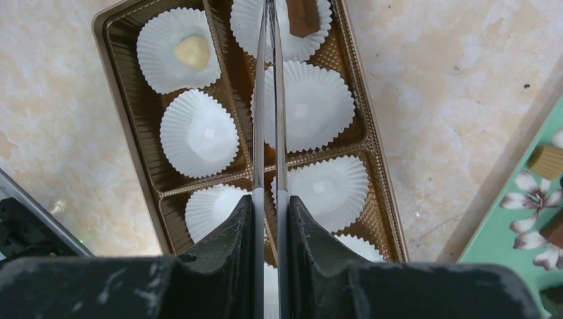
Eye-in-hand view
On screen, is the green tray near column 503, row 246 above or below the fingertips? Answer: In the picture, the green tray near column 503, row 246 is below the fingertips.
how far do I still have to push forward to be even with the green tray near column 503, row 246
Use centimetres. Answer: Approx. 2 cm.
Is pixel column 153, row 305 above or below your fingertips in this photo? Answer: Pixel column 153, row 305 appears below the fingertips in the photo.
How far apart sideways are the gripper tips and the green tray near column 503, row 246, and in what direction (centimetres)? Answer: Approximately 19 cm to the right.
